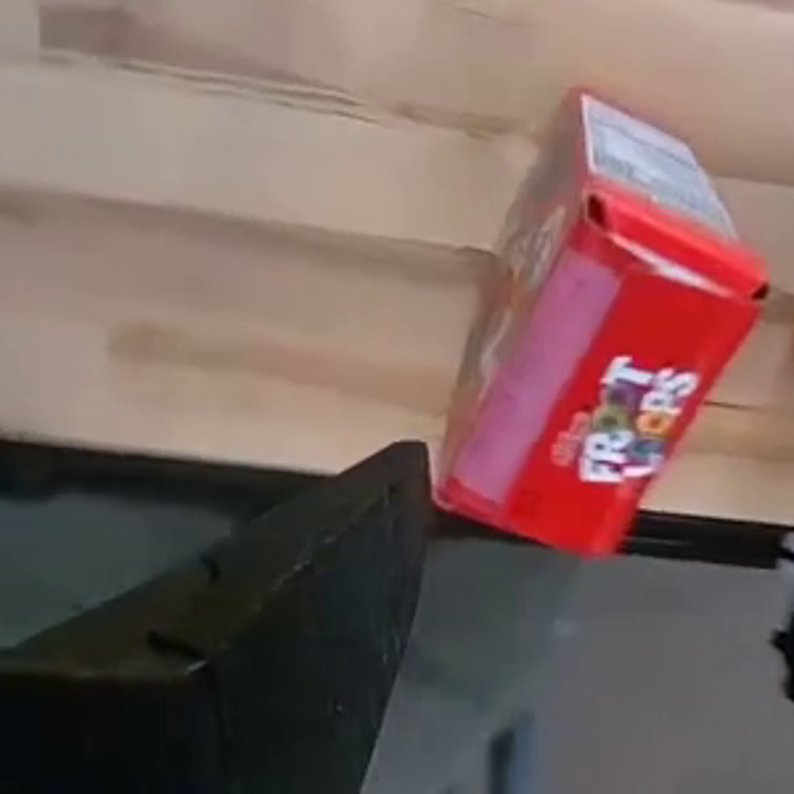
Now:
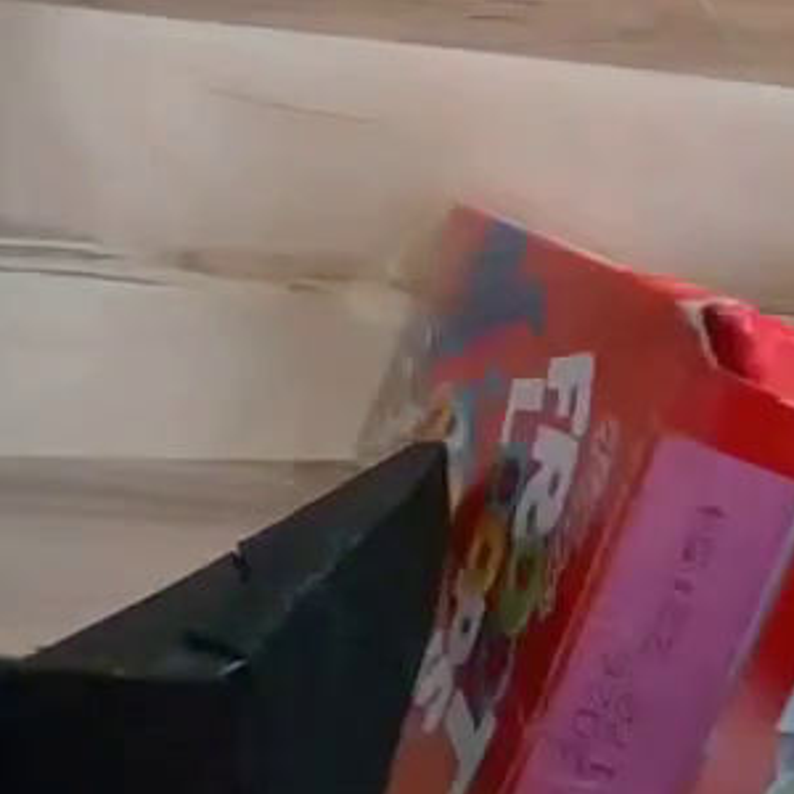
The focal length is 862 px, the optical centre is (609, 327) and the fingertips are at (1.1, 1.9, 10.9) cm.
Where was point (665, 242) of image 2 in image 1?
[727, 126]
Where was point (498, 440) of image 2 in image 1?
[535, 245]
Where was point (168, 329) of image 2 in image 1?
[385, 154]
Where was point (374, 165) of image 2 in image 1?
[529, 56]
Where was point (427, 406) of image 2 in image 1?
[520, 223]
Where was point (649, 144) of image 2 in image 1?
[723, 55]
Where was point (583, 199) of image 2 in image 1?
[671, 91]
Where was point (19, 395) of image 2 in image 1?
[294, 185]
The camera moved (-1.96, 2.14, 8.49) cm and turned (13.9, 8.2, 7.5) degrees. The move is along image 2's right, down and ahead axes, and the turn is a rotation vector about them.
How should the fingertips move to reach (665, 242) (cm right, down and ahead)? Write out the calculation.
In image 1: (727, 126)
Lens distortion: small
Without the rotation = (727, 126) rotated by (-13.9, -8.2, -7.5) degrees = (588, 334)
Parallax in y = 334 - 242 = 92 px
Pixels from centre = 334 - 327 = 7 px
Depth = (focal length * move down - pixels from centre * move ahead) / parallax = (862 * 2.14 - 7 * 8.49) / 92 = (1844.68 - 59.43) / 92 = 1785.25 / 92 = 19.4 cm
Right of the camera = (x - centre x) * depth / focal length = (665 - 609) * 19.4 / 862 = 1.3 cm
Down from the camera = (y - centre y) * depth / focal length = (242 - 327) * 19.4 / 862 = -1.9 cm
From the fingertips = (right, down, depth) - fingertips = (1.3, -1.9, 19.4) - (1.1, 1.9, 10.9) = (0.2, -3.8, 8.5) cm
Is that point where the fingertips would close? no
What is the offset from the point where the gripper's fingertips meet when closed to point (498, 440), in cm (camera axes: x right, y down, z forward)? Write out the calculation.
In image 1: (535, 245)
Lens distortion: too large to triangulate
Estimated depth ≈ 11.2 cm
Right of the camera = (x - centre x) * depth / focal length = (498 - 609) * 11.2 / 862 = -1.4 cm
Down from the camera = (y - centre y) * depth / focal length = (440 - 327) * 11.2 / 862 = 1.5 cm
From the fingertips = (right, down, depth) - fingertips = (-1.4, 1.5, 11.2) - (1.1, 1.9, 10.9) = (-2.5, -0.4, 0.3) cm
Is that point where the fingertips would close? maybe
